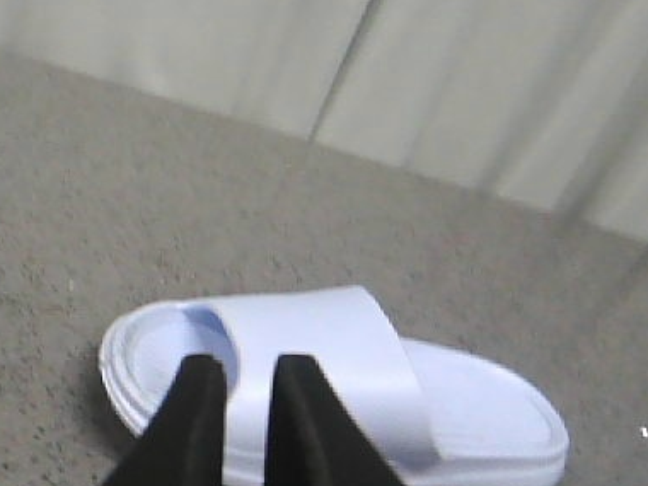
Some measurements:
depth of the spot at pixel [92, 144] around 530mm
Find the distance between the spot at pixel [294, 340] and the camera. around 358mm
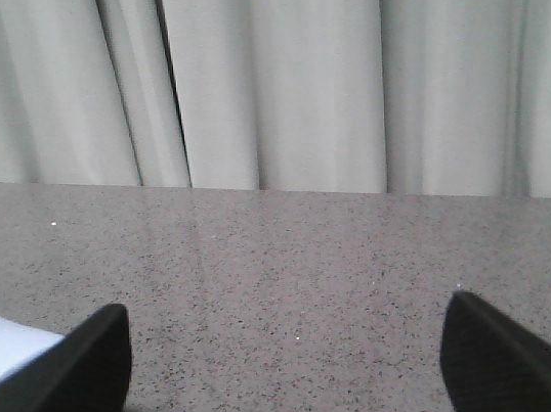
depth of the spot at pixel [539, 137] around 573mm
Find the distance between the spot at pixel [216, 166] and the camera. around 668mm
